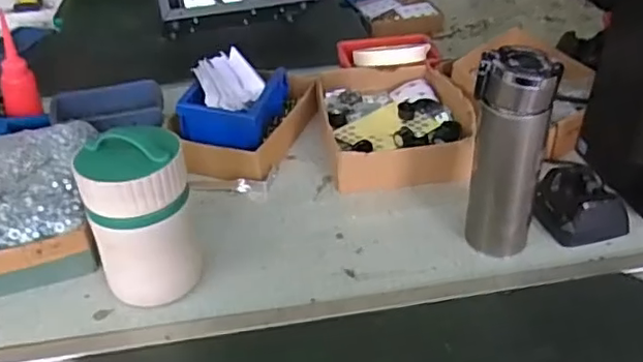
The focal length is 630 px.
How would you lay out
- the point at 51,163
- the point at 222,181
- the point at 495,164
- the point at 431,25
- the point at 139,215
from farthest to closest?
1. the point at 431,25
2. the point at 222,181
3. the point at 51,163
4. the point at 495,164
5. the point at 139,215

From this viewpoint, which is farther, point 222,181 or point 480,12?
point 480,12

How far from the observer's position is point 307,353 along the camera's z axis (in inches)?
21.65

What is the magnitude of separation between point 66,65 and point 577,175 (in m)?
0.94

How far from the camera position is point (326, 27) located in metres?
1.28

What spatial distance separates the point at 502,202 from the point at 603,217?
114mm

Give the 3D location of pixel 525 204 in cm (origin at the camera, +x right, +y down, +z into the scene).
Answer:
(20.6, 2.3, 63.3)

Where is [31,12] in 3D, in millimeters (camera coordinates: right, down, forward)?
(-710, -411, 1534)

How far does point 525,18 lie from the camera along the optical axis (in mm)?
1472

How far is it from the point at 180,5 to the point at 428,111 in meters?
0.46

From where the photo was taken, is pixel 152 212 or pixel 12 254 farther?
pixel 12 254

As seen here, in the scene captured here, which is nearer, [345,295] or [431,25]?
[345,295]

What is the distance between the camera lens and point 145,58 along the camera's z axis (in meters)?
1.18

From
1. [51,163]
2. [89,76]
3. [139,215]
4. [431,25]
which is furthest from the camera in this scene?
[431,25]

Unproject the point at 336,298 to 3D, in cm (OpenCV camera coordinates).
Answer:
(1.5, 11.4, 61.1)

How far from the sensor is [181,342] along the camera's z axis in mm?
569

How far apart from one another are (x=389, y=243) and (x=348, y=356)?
16.6 centimetres

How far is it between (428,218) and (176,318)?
298 mm

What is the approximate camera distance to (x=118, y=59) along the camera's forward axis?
1191 mm

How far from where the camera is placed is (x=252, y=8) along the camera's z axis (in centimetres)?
108.5

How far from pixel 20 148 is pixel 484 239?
53.8 cm

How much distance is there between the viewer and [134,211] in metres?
0.53

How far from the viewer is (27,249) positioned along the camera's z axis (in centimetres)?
61.9
